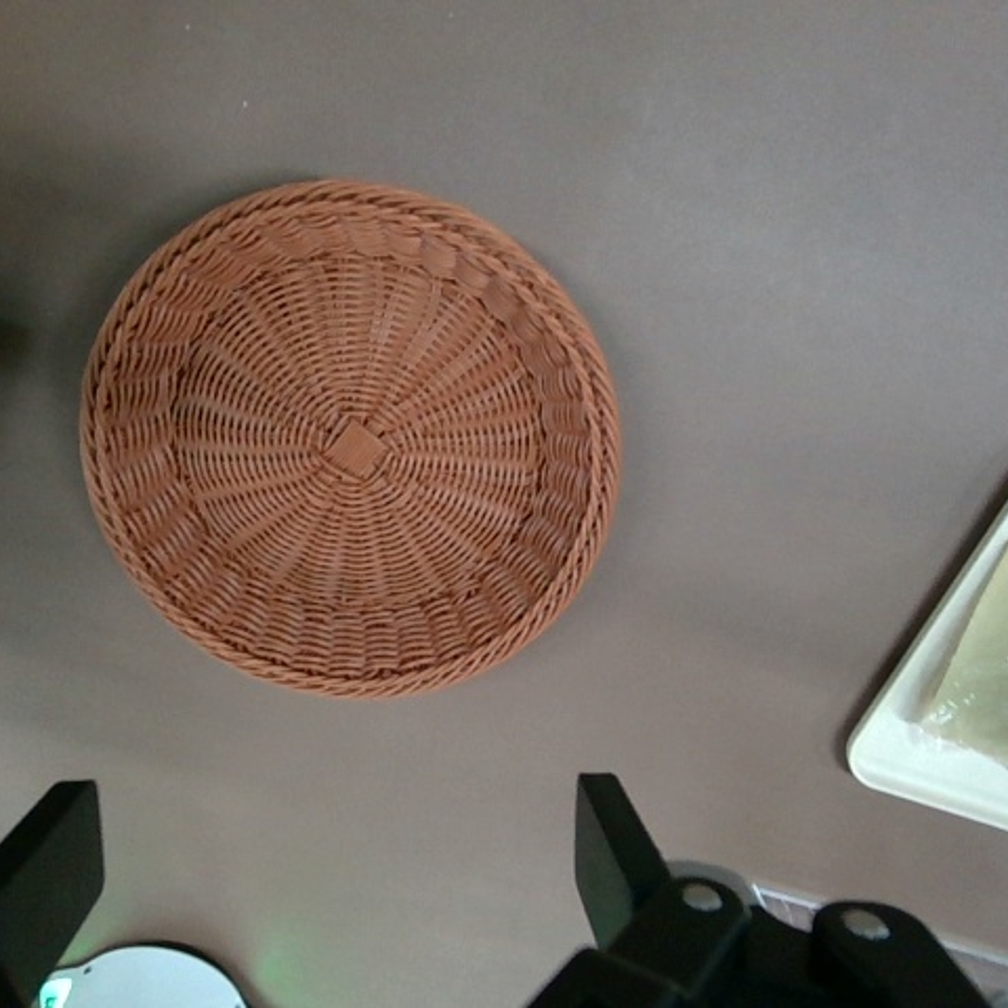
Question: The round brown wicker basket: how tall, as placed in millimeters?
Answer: 60 mm.

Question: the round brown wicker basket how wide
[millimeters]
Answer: 288 mm.

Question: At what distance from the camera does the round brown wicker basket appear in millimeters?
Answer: 474 mm.

